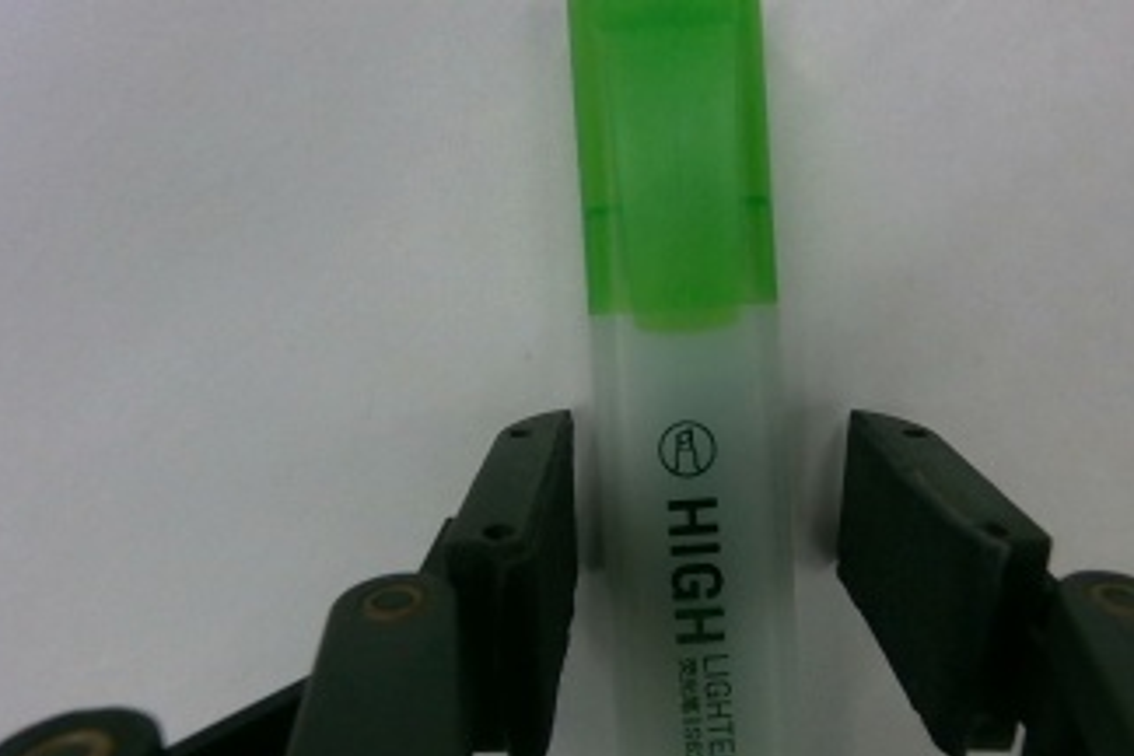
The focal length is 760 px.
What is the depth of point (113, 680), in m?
0.117
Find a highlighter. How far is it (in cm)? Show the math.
Position in the image: (666, 54)
Edges: (597, 424), (779, 414)
Apparent span = sqrt((779 - 597)^2 + (424 - 414)^2) = 182 px
True span ≈ 2.1 cm
Distance = focal length * true span / apparent span = 760 * 2.1 / 182 = 8.8 cm
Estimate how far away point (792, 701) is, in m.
0.098
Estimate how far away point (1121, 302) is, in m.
0.112
